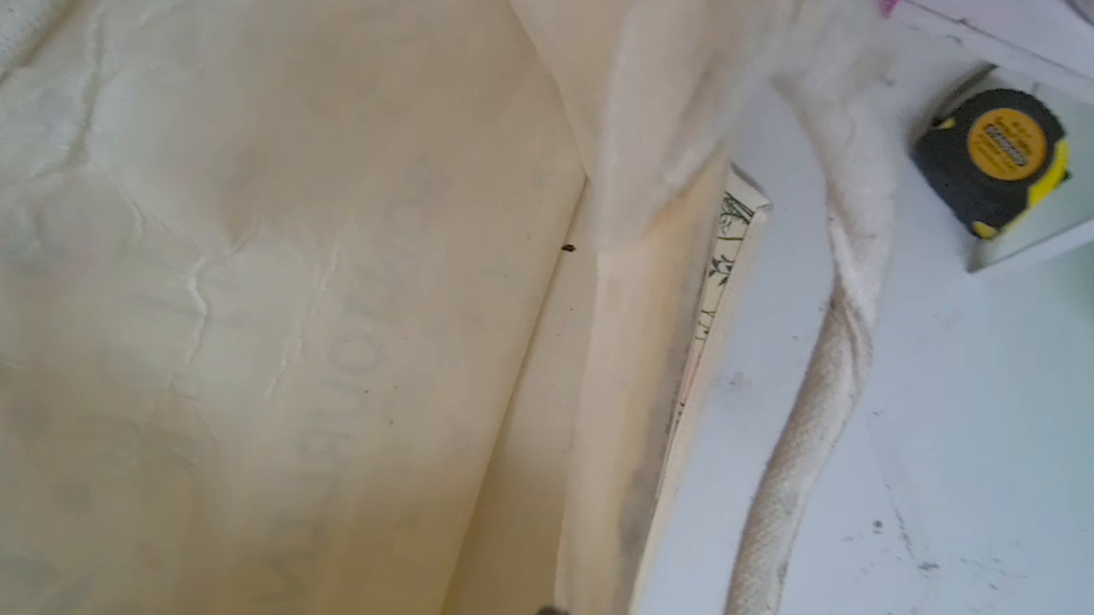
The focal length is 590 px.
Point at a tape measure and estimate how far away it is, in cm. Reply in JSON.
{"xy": [992, 146], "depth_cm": 34.6}
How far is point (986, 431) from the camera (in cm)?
34.8
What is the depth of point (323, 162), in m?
0.204
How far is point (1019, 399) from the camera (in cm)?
35.0
